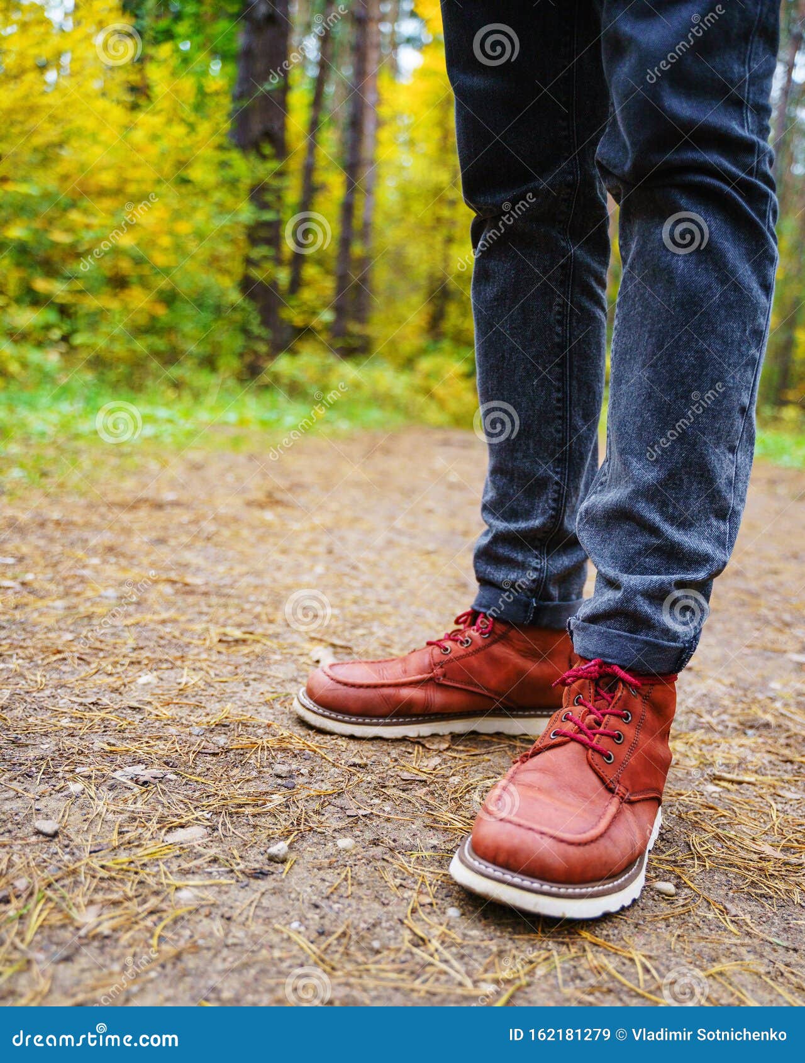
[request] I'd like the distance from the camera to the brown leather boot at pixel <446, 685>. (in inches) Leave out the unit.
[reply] 40.7
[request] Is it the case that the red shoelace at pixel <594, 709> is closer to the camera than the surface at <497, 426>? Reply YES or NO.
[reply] YES.
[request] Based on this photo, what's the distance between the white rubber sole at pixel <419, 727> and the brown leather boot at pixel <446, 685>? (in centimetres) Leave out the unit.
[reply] 5.3
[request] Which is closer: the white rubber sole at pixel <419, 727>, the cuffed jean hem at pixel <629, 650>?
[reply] cuffed jean hem
